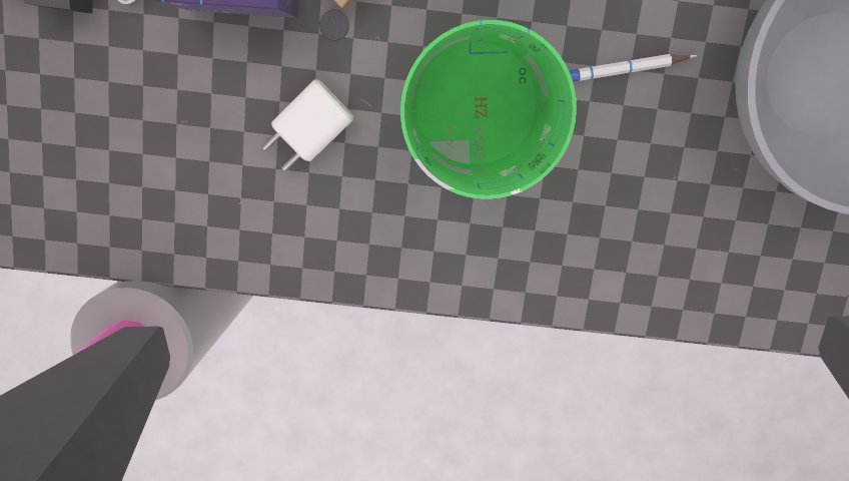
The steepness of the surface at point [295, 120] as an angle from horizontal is 0 degrees.
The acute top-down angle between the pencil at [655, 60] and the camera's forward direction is 78 degrees.
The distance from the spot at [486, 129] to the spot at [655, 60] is 4.7 inches.
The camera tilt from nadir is 14 degrees.
